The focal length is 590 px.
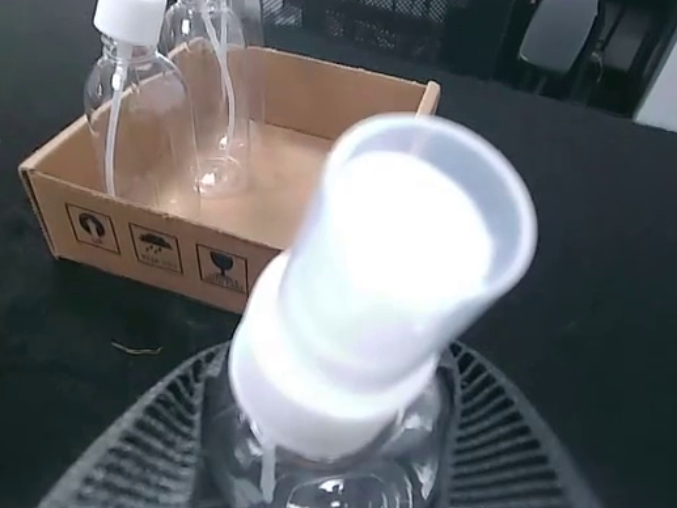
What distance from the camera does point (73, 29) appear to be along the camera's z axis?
41.5 centimetres

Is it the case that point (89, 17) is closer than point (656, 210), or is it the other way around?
point (656, 210)

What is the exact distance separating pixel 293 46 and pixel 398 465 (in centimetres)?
37.2

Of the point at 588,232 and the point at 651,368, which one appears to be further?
the point at 588,232

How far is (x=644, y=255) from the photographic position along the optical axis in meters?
0.295

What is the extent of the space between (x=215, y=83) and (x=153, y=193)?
6.0 cm

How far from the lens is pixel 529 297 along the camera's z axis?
27.3cm

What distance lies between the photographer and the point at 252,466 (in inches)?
4.00

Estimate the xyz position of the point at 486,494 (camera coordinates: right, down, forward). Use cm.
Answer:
(2.3, 3.7, 9.2)

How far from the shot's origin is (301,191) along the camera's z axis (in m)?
0.312

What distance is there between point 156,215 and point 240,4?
4.36 inches

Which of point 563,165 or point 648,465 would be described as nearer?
point 648,465

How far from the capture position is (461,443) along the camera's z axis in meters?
0.100

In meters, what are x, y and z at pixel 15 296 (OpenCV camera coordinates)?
(-0.142, 0.019, 0.258)

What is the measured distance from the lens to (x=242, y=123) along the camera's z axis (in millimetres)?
303

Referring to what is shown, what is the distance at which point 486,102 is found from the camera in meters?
0.379

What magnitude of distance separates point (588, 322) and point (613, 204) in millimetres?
85
